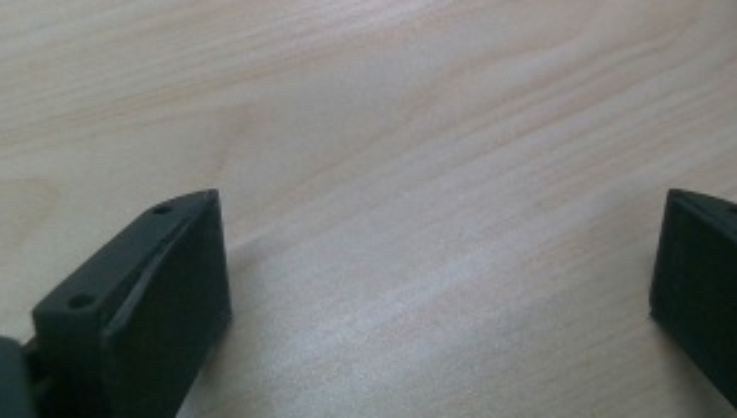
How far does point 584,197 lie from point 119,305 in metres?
0.10

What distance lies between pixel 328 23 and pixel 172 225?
0.09 m

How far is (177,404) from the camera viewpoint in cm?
7.8

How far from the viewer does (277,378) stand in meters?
0.11

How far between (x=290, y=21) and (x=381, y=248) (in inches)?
2.73

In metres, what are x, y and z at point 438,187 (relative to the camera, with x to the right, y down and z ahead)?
(0.016, -0.005, 0.123)

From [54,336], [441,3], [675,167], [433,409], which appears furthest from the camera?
[441,3]

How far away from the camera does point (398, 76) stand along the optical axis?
13.7cm

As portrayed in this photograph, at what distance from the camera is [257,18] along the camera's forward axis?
0.480 ft

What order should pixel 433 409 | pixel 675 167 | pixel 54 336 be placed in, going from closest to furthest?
pixel 54 336, pixel 433 409, pixel 675 167

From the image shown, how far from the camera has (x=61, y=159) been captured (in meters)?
0.13

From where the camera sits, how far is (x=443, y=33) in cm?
14.3

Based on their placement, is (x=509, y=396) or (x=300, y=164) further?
(x=300, y=164)

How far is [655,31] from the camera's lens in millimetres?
141

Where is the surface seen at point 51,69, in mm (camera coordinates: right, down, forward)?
(-81, -36, 141)

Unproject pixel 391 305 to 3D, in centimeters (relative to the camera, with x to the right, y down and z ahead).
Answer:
(0.5, 2.0, 11.2)

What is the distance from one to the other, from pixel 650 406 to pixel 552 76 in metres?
0.08

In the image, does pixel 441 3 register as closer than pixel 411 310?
No

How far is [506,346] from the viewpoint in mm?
107

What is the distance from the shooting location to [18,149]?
13.1 centimetres

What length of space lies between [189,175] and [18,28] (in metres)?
0.07

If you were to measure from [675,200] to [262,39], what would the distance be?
0.11 meters

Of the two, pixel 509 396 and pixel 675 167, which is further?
pixel 675 167
